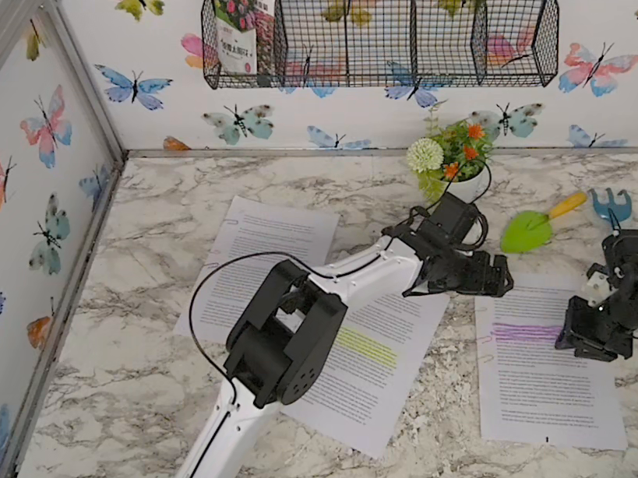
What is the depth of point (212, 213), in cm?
113.9
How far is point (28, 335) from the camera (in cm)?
97.1
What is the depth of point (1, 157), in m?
0.918
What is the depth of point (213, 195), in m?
1.163
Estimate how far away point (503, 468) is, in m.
0.837
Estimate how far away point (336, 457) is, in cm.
84.9
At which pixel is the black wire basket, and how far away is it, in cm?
(449, 20), 100.8 cm
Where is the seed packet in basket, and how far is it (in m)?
(241, 3), 0.896 m
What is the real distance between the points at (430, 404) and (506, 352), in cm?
15.5
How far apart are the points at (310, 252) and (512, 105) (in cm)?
50.8
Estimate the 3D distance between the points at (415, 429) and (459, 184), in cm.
41.5
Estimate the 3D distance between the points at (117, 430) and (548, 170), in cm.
91.4
